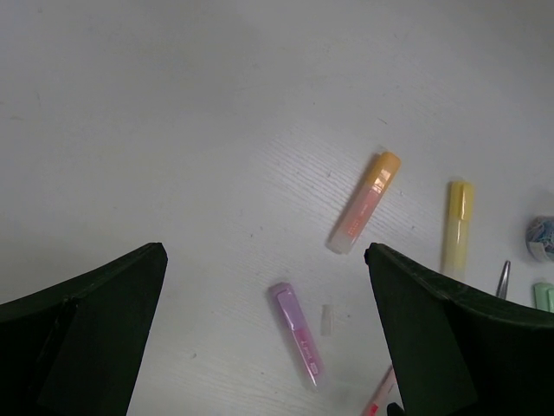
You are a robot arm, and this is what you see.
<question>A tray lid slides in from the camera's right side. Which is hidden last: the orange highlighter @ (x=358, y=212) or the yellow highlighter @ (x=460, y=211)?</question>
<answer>the orange highlighter</answer>
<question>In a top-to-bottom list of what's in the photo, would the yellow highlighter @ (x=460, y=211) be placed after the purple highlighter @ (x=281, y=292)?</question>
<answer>no</answer>
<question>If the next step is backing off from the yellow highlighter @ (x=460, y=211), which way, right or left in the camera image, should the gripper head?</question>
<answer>left</answer>
